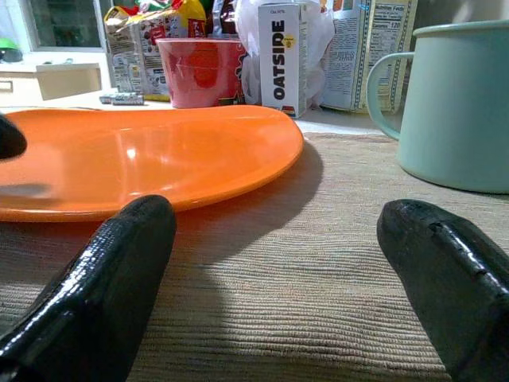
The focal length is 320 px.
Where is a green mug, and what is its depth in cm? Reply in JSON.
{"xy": [453, 137], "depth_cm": 16.6}
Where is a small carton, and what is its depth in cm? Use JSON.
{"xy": [281, 21], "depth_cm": 32.8}
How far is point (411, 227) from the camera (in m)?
0.083
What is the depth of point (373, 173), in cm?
19.4
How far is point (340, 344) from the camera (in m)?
0.079
